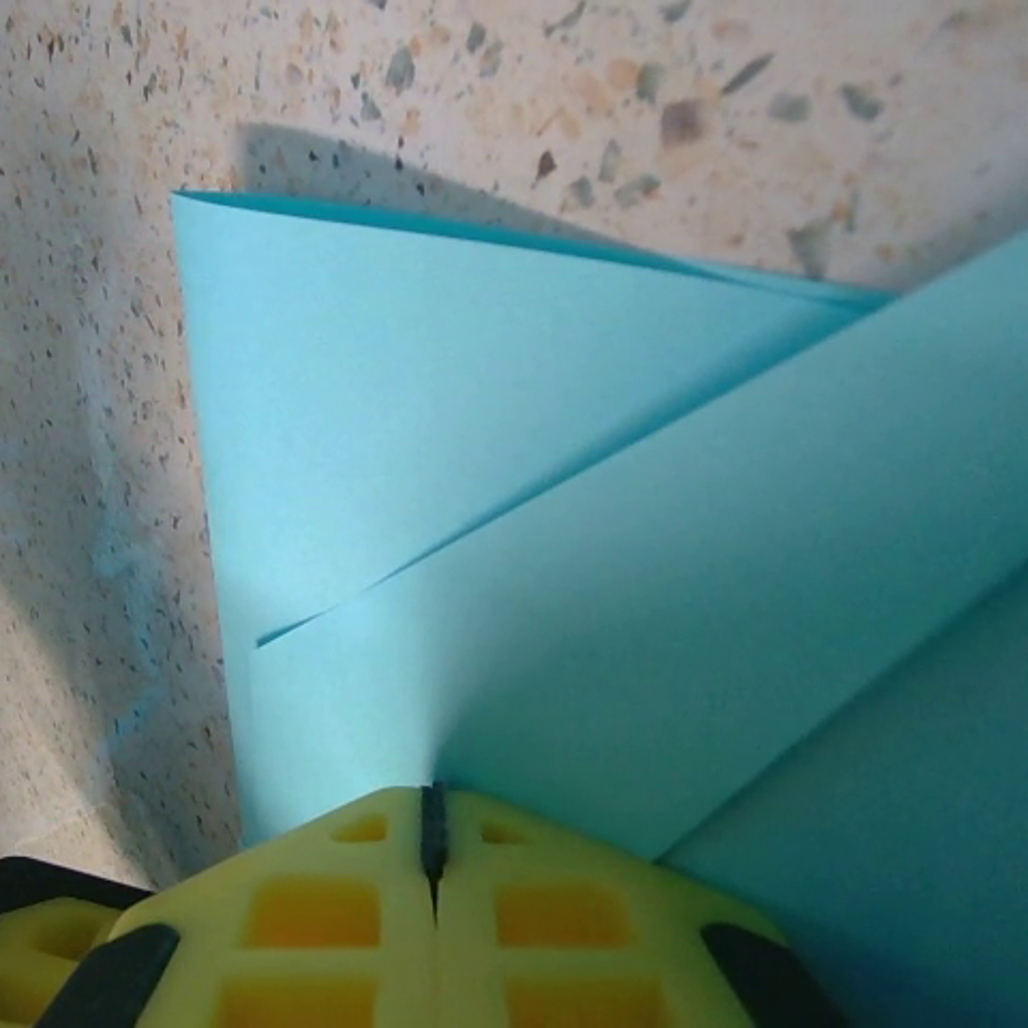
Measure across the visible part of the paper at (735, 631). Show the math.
True size ≈ 2.4 cm
Opposite edges: (633, 445), (796, 742)
Apparent size = √((796 − 633)² + (742 − 445)²) = 339 px
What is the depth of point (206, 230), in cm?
9.8
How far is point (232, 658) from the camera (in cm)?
12.5
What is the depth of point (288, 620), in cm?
10.9
